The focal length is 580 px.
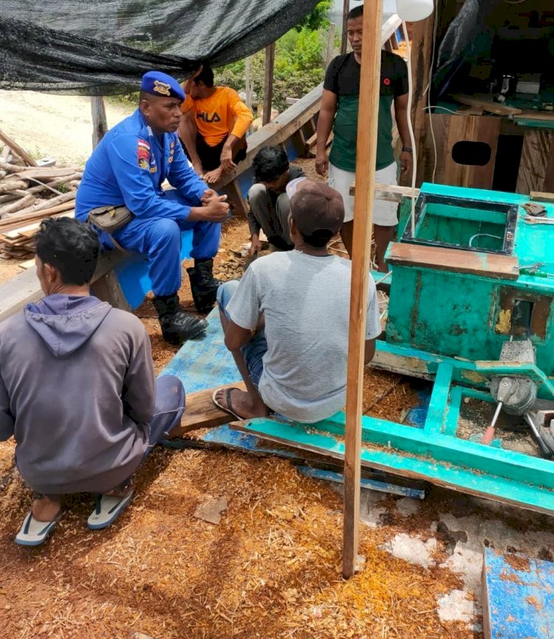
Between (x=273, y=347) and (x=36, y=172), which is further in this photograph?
(x=36, y=172)

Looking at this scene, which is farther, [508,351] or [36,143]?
[36,143]

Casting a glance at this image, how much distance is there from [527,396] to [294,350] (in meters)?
1.19

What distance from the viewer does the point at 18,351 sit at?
208 cm

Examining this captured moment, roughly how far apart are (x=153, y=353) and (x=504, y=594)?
8.10 feet

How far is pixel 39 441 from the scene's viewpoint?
2186mm

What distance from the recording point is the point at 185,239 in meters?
5.04

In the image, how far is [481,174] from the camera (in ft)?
18.7

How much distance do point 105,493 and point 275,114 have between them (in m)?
10.4

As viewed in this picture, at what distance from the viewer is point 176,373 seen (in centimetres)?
334

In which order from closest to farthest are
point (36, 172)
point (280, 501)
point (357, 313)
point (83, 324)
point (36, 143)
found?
point (357, 313) → point (83, 324) → point (280, 501) → point (36, 172) → point (36, 143)

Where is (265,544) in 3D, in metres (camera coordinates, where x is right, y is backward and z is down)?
(-0.05, -2.32, 0.90)

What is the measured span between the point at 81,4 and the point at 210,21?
102 cm

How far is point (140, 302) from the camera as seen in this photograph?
14.4ft

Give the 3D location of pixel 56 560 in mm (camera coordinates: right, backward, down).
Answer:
(-877, -2299, 959)

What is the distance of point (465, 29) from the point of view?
5770mm

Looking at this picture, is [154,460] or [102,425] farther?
[154,460]

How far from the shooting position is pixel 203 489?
2.61m

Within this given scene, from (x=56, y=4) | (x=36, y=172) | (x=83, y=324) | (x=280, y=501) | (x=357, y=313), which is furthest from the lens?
(x=36, y=172)

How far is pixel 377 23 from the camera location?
147 cm

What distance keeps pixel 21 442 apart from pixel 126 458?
1.32ft

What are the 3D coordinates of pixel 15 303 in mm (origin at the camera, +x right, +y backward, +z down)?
(-1562, -3459, -95)

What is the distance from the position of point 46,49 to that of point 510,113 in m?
4.17
